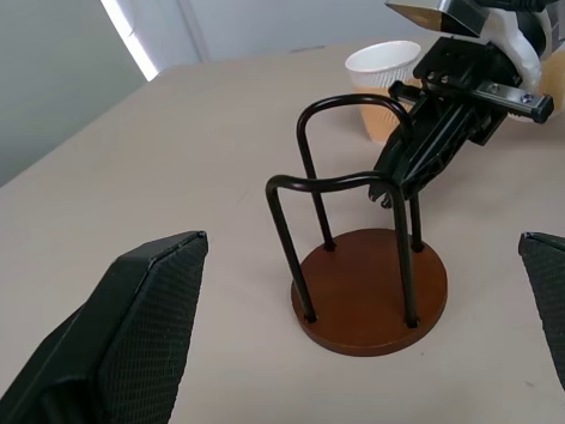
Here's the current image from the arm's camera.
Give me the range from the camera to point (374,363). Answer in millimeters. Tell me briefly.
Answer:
Estimated at 273 millimeters.
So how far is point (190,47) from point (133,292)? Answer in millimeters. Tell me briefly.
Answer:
Best guess: 1121 millimeters.
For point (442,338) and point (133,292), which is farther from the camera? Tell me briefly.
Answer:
Probably point (442,338).
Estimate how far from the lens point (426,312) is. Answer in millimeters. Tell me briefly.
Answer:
Maybe 277 millimeters.
